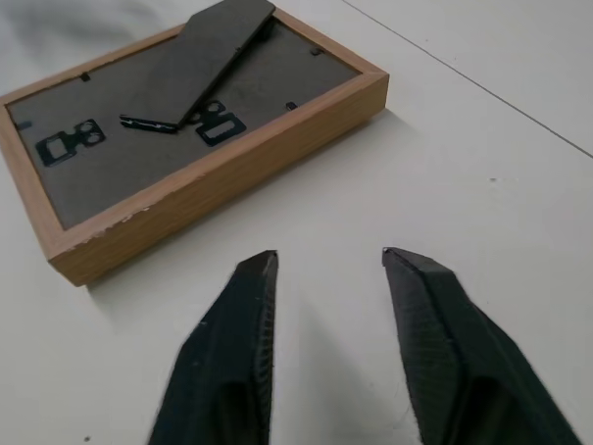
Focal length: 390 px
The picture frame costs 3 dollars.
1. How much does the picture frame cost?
The picture frame costs 3 dollars.
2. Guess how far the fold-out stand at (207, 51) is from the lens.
8.1 inches
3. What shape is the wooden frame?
Rectangular
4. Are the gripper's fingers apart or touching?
The gripper's fingers are apart.
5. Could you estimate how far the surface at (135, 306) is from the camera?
6.0 inches
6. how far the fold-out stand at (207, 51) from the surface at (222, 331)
7.2 inches
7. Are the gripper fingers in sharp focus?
No, the gripper fingers look blurry and grainy.
